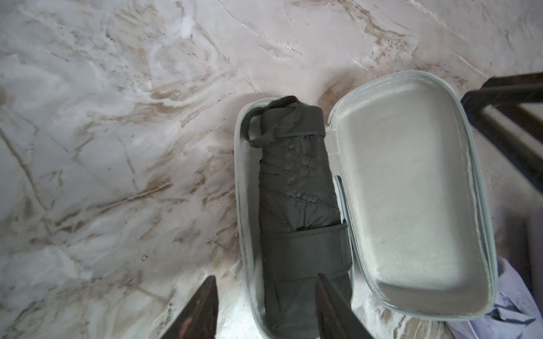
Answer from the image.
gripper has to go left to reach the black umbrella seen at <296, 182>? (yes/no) no
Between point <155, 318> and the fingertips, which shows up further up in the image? the fingertips
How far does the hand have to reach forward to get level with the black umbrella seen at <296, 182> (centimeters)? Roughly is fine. 6
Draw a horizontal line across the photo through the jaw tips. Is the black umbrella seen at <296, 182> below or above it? above
